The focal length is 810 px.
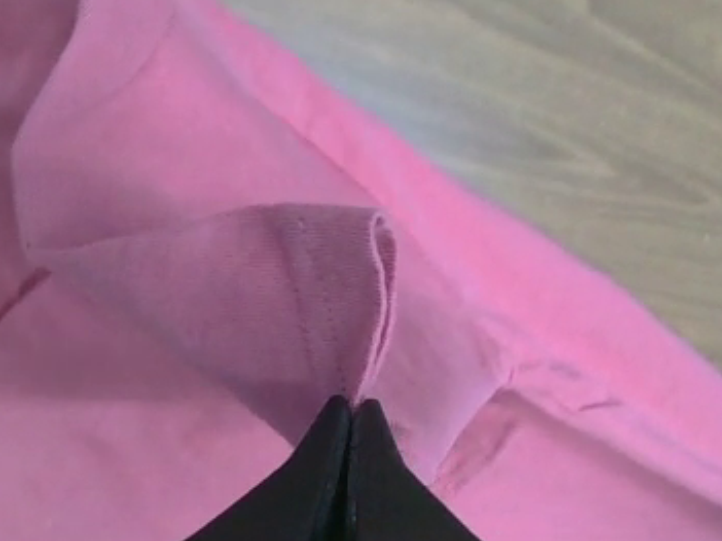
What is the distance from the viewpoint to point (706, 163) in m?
0.416

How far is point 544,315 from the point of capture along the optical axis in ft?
1.188

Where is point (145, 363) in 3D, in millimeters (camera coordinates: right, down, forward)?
(-72, 31, 271)

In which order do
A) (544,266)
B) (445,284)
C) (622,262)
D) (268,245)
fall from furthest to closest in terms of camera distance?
(622,262) > (544,266) > (445,284) > (268,245)

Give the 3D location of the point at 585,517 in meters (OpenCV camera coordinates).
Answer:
(0.117, 0.129, 0.409)

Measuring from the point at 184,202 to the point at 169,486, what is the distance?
0.100 meters

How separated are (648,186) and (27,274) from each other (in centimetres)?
28.8

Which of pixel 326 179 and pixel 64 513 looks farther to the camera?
pixel 326 179

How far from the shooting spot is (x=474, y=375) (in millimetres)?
338

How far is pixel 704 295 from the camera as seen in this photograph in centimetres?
43.5

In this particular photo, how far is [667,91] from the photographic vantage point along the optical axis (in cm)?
39.1

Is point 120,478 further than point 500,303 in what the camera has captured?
No

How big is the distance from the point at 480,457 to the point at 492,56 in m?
0.176

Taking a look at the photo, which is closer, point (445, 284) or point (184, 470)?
point (184, 470)

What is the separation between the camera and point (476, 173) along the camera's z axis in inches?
13.28

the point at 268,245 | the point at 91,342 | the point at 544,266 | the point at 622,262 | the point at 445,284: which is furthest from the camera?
the point at 622,262

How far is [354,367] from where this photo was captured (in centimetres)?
15.4

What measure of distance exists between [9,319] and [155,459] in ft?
0.230

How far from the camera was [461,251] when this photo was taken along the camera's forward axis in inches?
13.13

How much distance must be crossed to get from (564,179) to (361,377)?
0.238 metres

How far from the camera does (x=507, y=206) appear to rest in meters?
0.349

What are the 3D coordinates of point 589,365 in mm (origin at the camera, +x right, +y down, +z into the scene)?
(109, 45, 378)
